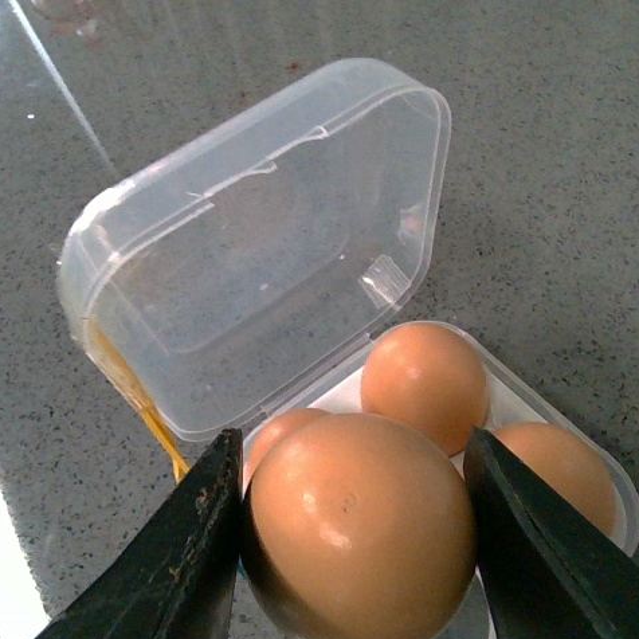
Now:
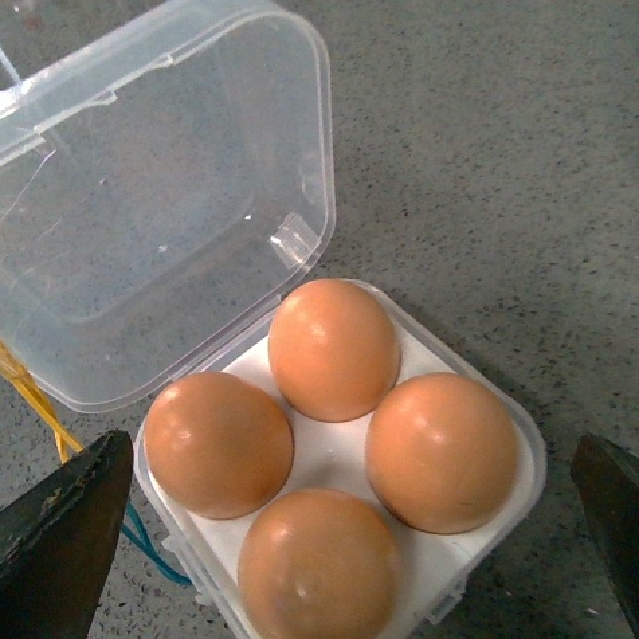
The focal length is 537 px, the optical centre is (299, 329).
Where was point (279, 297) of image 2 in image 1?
[369, 335]
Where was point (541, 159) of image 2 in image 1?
[617, 202]
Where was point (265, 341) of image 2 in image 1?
[355, 379]
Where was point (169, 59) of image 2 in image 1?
[324, 132]
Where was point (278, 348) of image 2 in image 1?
[372, 388]
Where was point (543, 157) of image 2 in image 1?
[618, 200]
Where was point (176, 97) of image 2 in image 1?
[303, 156]
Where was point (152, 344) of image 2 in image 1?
[245, 376]
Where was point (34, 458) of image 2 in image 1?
[120, 479]
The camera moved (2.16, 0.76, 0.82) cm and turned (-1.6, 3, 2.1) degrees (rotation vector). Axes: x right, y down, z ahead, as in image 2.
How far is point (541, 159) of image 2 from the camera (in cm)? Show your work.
Same point in image 1: (617, 202)
Lens distortion: small
With the camera's turn undone = (617, 202) rotated by (1.6, -3, -2.1) degrees = (577, 179)
Disparity in x = 577 - 541 = 36 px
Pixels from centre = 577 - 299 = 278 px
Depth = (focal length * move right - pixels from centre * move ahead) / disparity = (537 * 2.16 - 278 * 0.82) / 36 = (1159.92 - 227.96) / 36 = 931.96 / 36 = 25.9 cm
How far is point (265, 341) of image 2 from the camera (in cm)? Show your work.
Same point in image 1: (355, 379)
Lens distortion: small
With the camera's turn undone = (355, 379) rotated by (1.6, -3, -2.1) degrees = (328, 362)
Disparity in x = 328 - 265 = 63 px
Pixels from centre = 328 - 299 = 29 px
Depth = (focal length * move right - pixels from centre * move ahead) / disparity = (537 * 2.16 - 29 * 0.82) / 63 = (1159.92 - 23.78) / 63 = 1136.14 / 63 = 18.0 cm
